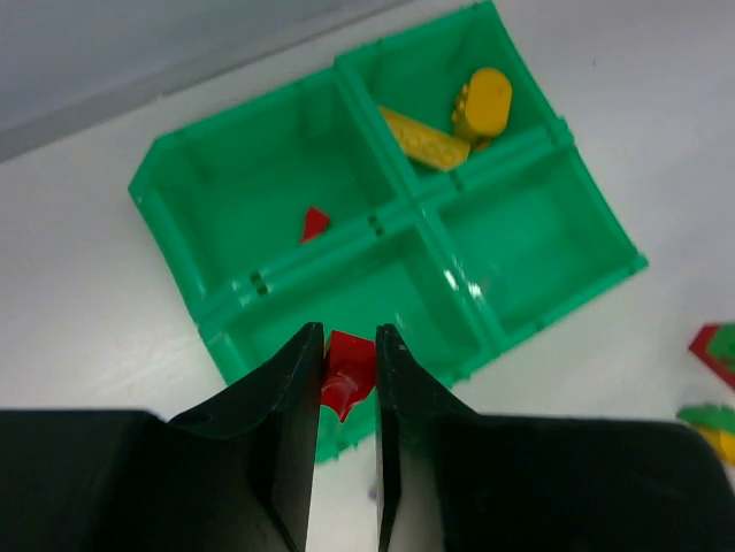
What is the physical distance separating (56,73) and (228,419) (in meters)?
0.39

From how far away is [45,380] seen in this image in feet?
1.11

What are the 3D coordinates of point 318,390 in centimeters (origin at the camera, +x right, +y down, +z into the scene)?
(-1.3, 3.1, 12.0)

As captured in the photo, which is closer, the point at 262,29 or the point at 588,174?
the point at 588,174

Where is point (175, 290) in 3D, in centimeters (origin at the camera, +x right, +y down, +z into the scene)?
(-15.6, 1.2, 36.2)

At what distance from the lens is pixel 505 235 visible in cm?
40.5

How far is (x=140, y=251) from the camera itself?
0.36 metres

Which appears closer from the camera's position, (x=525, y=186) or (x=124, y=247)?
(x=124, y=247)

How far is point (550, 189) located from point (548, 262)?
0.07m

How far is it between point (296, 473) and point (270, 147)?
0.33 meters

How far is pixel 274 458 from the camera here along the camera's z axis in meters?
0.07

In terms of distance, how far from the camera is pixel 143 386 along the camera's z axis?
0.35 metres

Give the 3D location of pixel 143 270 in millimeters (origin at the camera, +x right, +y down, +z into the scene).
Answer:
(-182, -4, 362)

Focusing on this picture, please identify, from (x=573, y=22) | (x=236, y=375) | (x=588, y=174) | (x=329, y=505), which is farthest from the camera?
(x=573, y=22)

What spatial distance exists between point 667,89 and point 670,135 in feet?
0.16

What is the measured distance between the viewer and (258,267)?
0.30 m

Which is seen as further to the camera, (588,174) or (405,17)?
(405,17)

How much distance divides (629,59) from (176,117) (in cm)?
44.4

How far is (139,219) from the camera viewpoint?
36.8 centimetres

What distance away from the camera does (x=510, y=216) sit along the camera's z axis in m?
0.41

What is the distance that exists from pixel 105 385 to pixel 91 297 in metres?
0.07

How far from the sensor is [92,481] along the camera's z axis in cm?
3.1

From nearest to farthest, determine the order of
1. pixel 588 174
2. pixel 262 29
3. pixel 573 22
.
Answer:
1. pixel 588 174
2. pixel 262 29
3. pixel 573 22
